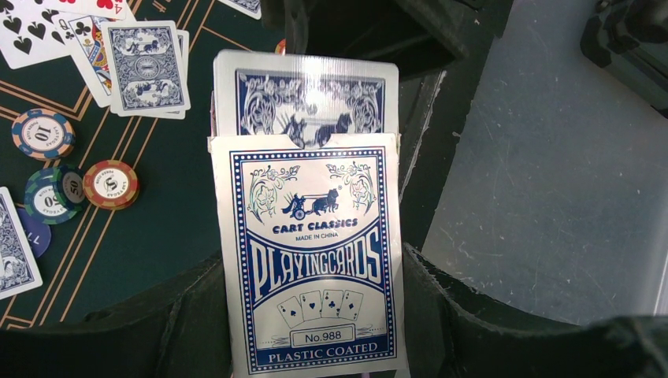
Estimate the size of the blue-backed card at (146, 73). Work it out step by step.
Actual size ≈ 8.7 cm
Endpoints: (140, 21), (151, 112)
Apparent size = √((151 − 140)² + (112 − 21)²) = 92 px
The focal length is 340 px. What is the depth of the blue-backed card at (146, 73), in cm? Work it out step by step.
Depth = focal length × actual size / apparent size = 340 × 8.7 / 92 = 32.2 cm
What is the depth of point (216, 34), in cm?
33.6
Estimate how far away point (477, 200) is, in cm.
41.4
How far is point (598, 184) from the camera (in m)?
0.472
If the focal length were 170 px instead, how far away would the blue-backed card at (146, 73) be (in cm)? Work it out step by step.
Depth = focal length × actual size / apparent size = 170 × 8.7 / 92 = 16.1 cm
